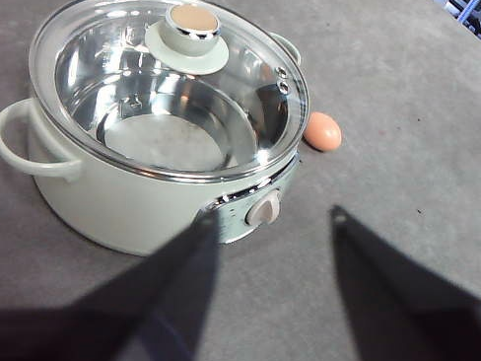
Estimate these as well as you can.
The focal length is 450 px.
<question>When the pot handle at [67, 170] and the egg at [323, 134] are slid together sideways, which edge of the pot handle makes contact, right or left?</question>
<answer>right</answer>
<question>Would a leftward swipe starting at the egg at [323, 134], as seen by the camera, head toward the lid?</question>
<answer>yes</answer>
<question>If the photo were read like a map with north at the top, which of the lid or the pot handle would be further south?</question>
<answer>the pot handle</answer>
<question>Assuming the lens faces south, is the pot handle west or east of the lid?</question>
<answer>east</answer>
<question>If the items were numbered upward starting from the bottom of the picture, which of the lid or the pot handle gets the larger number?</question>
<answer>the lid</answer>
